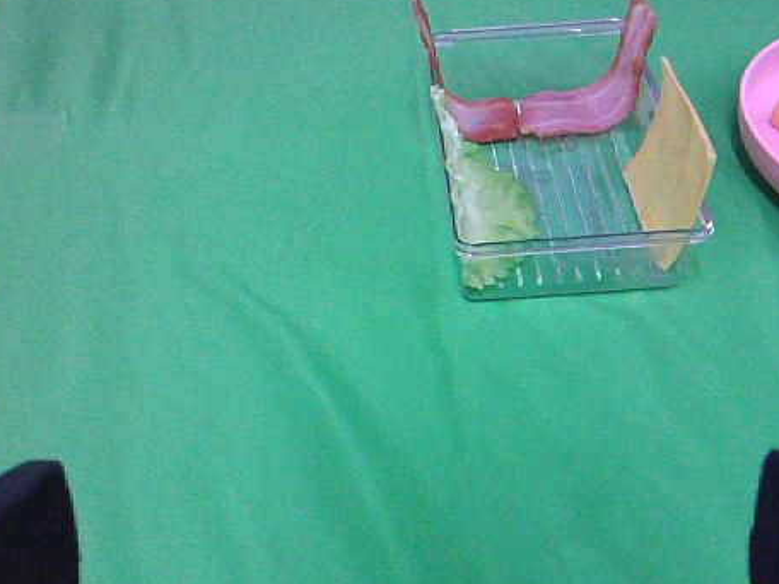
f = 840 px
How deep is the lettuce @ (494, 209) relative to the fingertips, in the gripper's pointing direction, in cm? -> around 37.9 centimetres
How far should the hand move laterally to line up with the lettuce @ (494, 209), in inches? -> right 2.1 inches
